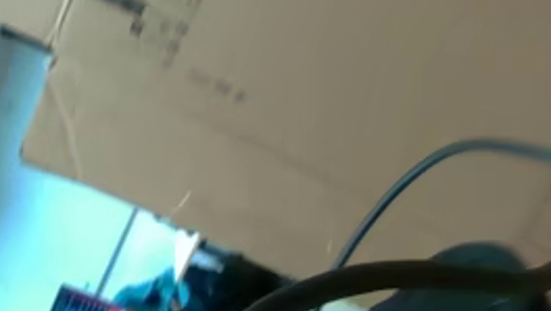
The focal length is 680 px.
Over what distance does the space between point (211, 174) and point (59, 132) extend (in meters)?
0.202

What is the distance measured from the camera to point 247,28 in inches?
32.80

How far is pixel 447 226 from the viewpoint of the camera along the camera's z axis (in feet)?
3.070

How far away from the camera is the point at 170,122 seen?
2.792ft

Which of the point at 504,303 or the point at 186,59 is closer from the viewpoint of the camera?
the point at 504,303

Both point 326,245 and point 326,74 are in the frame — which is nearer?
point 326,74

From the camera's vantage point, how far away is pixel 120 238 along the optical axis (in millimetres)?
3545

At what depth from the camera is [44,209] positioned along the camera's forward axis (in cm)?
346.6

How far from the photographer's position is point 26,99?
10.869 ft

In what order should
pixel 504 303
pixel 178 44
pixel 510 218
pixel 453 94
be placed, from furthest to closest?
pixel 510 218 → pixel 453 94 → pixel 178 44 → pixel 504 303

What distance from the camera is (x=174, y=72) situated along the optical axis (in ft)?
2.743

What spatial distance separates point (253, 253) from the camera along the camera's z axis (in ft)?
2.985

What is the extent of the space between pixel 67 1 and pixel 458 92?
49.8 cm

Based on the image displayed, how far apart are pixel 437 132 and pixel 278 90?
21.3 centimetres

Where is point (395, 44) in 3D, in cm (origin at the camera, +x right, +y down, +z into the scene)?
(14.5, -13.6, 86.0)

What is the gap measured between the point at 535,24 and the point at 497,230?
0.274 meters

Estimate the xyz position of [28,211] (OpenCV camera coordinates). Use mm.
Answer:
(-1307, 296, 3456)

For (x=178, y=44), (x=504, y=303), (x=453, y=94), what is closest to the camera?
(x=504, y=303)

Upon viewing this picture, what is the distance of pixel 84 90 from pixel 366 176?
378 millimetres

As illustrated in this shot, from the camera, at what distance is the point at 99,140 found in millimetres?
847

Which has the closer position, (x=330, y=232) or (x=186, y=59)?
(x=186, y=59)

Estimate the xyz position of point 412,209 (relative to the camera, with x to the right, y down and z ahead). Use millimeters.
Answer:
(179, 73, 922)

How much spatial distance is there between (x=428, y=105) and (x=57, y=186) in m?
2.893
